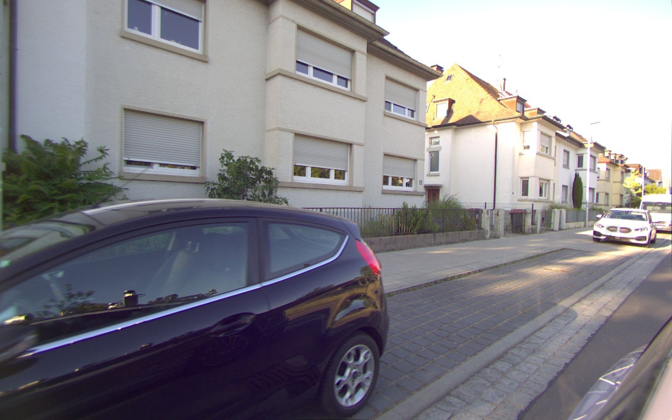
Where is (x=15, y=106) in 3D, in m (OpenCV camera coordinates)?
(-5.86, -1.77, 6.44)

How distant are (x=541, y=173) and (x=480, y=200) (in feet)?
13.7

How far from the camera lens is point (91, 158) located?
7.39 meters

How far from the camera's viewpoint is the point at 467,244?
1132 centimetres

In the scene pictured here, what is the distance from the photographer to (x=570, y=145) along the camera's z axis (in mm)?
31386

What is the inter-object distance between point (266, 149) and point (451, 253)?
5.88m

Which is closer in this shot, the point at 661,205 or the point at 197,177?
the point at 197,177

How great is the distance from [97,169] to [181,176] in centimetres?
209

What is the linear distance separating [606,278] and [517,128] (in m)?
18.3

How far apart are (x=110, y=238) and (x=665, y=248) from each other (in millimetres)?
17742

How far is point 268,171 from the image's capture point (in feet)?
29.4

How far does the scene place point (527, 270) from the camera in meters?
7.69

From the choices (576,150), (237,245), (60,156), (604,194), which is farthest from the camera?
(604,194)

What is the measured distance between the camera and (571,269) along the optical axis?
800cm

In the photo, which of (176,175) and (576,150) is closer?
(176,175)

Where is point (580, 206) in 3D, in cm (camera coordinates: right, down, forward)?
(1918, 6, 2678)

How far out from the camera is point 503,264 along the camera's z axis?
27.6 feet

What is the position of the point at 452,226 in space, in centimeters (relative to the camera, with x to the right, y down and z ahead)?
(427, 72, 1231)

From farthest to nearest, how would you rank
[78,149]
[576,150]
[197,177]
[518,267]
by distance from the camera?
[576,150] > [197,177] > [518,267] > [78,149]

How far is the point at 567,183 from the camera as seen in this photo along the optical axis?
31725 millimetres

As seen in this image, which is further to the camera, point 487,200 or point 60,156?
point 487,200

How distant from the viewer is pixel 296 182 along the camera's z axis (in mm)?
10108

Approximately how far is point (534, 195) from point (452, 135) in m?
6.80
